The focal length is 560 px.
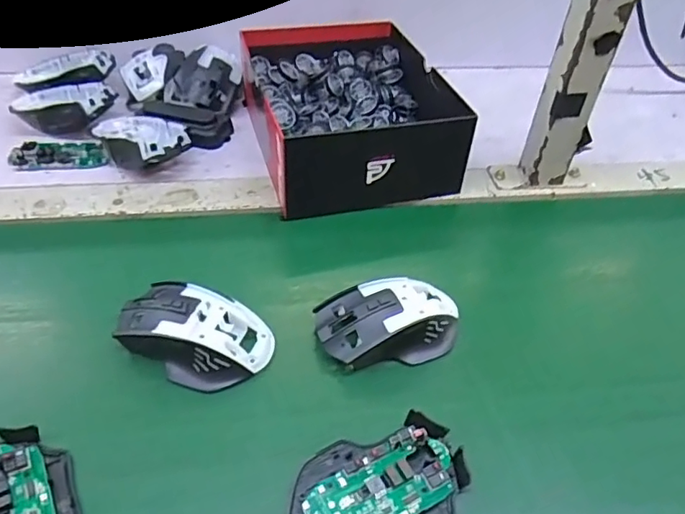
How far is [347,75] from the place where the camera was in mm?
647

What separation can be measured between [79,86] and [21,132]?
0.08 meters

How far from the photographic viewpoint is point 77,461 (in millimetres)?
351

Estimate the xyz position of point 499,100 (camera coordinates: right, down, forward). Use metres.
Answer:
(0.226, -0.225, 0.800)

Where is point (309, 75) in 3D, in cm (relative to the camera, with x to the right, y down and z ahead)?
(-3.8, -20.6, 63.4)

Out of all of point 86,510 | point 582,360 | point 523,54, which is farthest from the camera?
point 523,54

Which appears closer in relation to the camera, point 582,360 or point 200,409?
point 200,409

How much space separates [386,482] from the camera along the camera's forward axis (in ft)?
1.13

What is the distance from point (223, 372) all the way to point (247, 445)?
0.05 metres

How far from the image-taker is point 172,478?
0.35m

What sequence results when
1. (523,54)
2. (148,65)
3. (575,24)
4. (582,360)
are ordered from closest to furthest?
1. (575,24)
2. (582,360)
3. (148,65)
4. (523,54)

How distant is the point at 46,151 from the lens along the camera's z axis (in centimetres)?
58.1

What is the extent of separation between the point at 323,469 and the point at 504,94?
62.1 centimetres

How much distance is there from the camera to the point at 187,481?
0.35 metres

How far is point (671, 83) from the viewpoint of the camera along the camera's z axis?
0.75 m

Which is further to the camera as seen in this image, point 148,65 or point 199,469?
point 148,65

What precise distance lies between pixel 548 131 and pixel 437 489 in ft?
1.18

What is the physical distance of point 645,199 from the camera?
0.57 meters

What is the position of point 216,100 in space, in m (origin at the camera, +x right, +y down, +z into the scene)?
(-0.147, -0.182, 0.648)

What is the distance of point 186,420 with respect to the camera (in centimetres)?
38.1

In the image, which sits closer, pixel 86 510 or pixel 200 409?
pixel 86 510

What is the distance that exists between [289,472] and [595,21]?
16.99 inches

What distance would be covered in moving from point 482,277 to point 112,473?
1.286 feet
